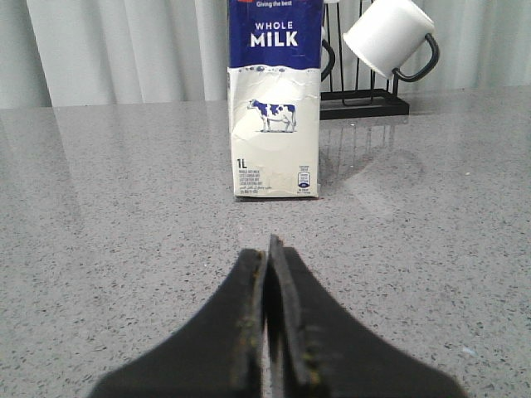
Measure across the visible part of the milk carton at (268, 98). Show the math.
Actual size: about 7.2 cm
Opposite edges: (228, 98), (319, 98)
Size in pixels = 319 - 228 = 91 px
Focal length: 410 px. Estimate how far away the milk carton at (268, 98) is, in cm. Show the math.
Distance = focal length * actual size / size in pixels = 410 * 7.2 / 91 = 32.4 cm
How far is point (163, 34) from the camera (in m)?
0.723
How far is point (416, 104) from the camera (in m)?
0.670
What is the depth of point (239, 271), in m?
0.101
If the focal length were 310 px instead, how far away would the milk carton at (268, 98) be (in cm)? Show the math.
Distance = focal length * actual size / size in pixels = 310 * 7.2 / 91 = 24.5 cm
